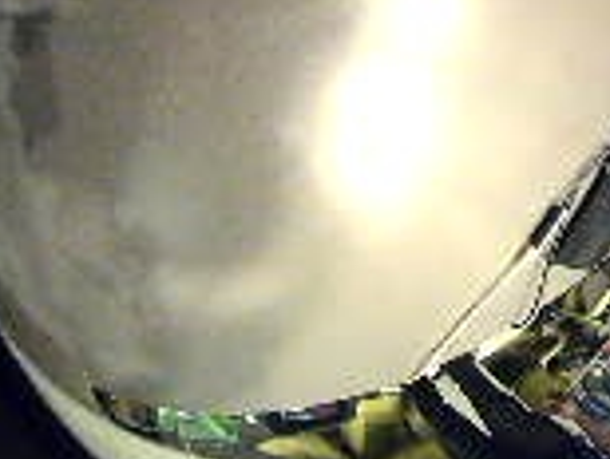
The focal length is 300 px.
From the viewpoint of this photo, the point at (378,302) is 27.1 cm away.
From the viewpoint of this photo, the point at (469,81) is 15.5 cm away.
From the viewpoint of this photo, the point at (528,156) is 21.9 cm away.
From the viewpoint of this photo, the point at (358,251) is 22.4 cm away.
From the viewpoint of this photo, the point at (386,73) is 14.4 cm away.
From the viewpoint of this photo, the point at (477,57) is 14.5 cm away.
The depth of the point at (457,128) is 17.8 cm.
